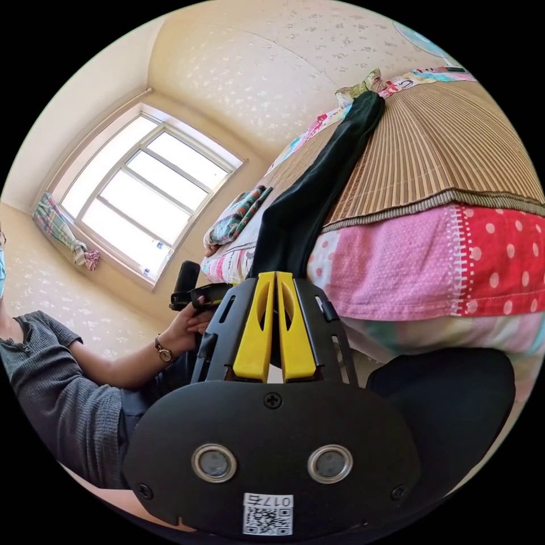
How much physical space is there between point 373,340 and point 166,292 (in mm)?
2394

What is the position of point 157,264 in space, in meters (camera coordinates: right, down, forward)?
(-1.680, -0.227, 1.953)

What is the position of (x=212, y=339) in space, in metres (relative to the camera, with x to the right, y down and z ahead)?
(-0.030, 0.029, 0.072)

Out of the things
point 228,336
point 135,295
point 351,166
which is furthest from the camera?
point 135,295

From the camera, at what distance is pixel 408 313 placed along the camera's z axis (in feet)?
0.354

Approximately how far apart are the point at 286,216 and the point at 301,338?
24.5cm

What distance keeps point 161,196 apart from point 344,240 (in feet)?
8.950

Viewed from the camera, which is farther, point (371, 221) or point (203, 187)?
point (203, 187)

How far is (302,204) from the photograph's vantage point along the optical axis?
0.862ft

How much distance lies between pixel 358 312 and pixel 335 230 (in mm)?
121

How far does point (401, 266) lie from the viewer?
12.1 centimetres

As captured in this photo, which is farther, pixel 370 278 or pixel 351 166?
pixel 351 166

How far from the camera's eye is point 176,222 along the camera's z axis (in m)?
2.036

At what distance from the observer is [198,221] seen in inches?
80.00

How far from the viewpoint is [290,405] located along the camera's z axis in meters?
0.043

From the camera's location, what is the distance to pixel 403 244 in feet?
0.400

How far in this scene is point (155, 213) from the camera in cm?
187.4

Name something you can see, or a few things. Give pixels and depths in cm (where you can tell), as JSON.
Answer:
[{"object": "ribbed brown bamboo mat", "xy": [448, 147]}, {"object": "bed", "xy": [397, 273], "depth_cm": 12.3}]
